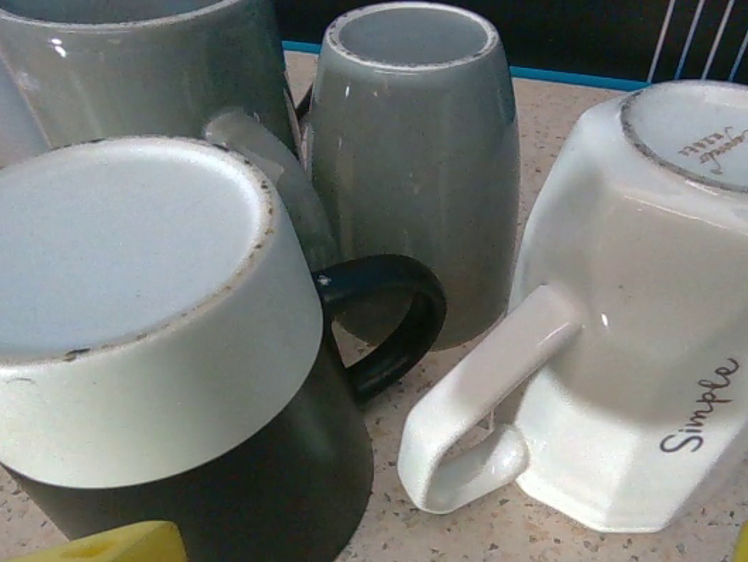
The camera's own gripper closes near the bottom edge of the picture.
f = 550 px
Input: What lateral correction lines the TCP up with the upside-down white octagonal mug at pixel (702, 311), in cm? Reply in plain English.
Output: I'd say 4.7 cm right.
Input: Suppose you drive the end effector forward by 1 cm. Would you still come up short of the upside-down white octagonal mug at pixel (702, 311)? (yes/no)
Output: Yes.
